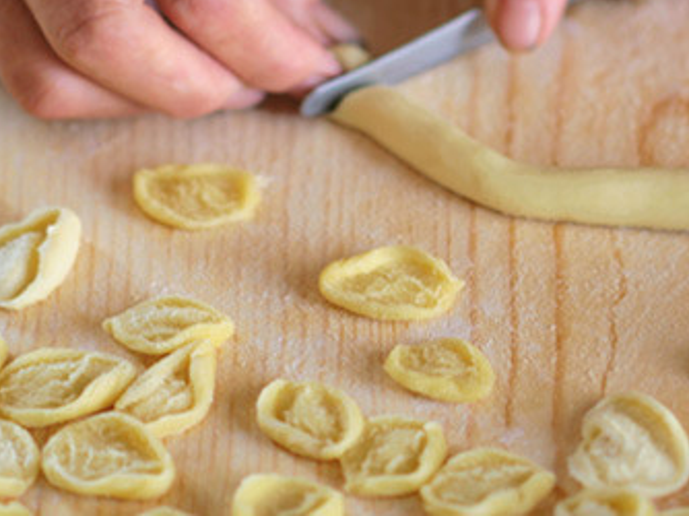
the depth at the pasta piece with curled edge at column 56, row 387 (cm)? 44.1 centimetres.
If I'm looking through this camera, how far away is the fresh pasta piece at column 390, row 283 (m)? 0.458 metres.
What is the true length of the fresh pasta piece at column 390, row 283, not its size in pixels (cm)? 2.8 centimetres.
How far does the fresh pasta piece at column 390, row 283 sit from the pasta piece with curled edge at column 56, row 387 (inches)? 2.7 inches.
